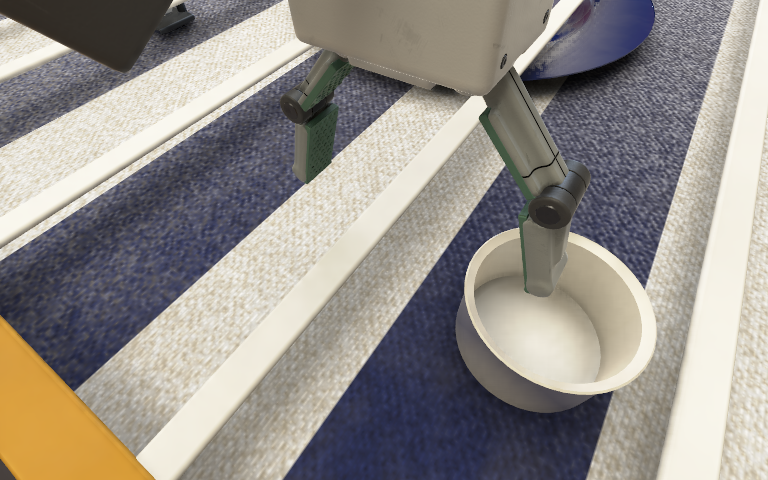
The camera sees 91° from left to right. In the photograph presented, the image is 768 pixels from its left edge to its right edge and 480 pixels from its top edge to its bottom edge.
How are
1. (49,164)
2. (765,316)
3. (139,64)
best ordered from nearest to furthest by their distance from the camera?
(765,316)
(49,164)
(139,64)

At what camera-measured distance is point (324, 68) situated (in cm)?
16.0

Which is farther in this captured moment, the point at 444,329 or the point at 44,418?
the point at 444,329

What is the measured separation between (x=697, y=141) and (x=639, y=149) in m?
0.066

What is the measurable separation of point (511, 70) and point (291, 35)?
483 millimetres

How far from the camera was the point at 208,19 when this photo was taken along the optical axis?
0.550 meters

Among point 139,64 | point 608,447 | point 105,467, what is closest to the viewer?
point 105,467

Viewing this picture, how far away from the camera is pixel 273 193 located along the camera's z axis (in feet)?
1.142

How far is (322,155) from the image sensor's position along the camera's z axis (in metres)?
0.230

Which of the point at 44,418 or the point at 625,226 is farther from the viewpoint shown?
the point at 625,226

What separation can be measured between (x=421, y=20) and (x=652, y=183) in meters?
0.347

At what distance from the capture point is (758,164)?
302 mm

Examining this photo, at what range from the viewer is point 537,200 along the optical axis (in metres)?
0.142

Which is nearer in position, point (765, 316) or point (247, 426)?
point (247, 426)

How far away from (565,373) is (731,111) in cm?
39.2

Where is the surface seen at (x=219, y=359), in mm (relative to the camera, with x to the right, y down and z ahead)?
(-111, 81, 258)

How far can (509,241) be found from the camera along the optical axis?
0.248m

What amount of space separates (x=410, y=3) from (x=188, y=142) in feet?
1.163

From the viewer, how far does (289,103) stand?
0.621 feet

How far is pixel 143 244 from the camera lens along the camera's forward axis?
1.030ft

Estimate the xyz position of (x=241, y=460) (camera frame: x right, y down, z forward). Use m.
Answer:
(-0.083, 0.129, 0.223)

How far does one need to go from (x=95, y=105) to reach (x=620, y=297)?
0.540 m

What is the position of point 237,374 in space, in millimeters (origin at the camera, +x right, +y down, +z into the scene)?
(-79, 72, 205)
